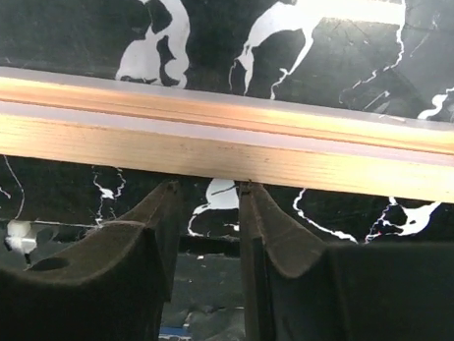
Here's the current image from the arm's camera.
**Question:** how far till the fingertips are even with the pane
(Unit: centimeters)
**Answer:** I'd say 2.7 centimetres.

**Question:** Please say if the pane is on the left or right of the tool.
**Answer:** Going by the photo, right.

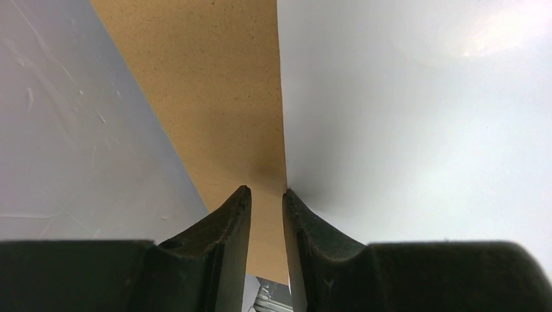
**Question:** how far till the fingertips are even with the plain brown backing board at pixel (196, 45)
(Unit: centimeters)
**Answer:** I'd say 1.7 centimetres.

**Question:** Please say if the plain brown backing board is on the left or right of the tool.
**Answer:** Going by the photo, left.

